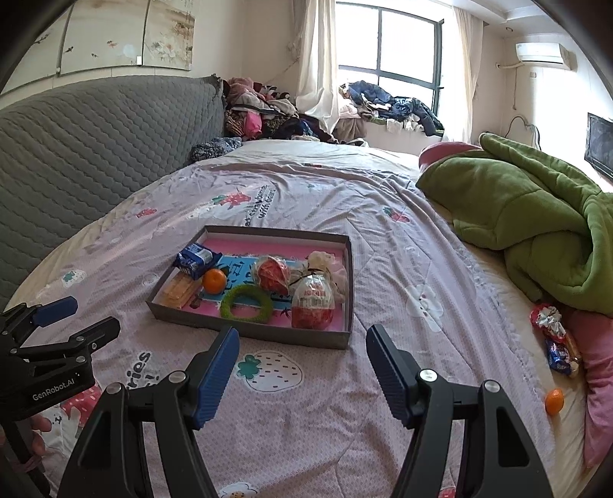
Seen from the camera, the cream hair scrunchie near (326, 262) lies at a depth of 348 millimeters.
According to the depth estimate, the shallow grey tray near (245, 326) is 282 millimeters from the camera.
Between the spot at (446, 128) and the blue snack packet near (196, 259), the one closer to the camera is the blue snack packet near (196, 259).
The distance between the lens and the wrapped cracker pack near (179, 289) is 323 millimeters.
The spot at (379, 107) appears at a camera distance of 2213 millimeters.
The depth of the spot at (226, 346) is 100 millimeters.
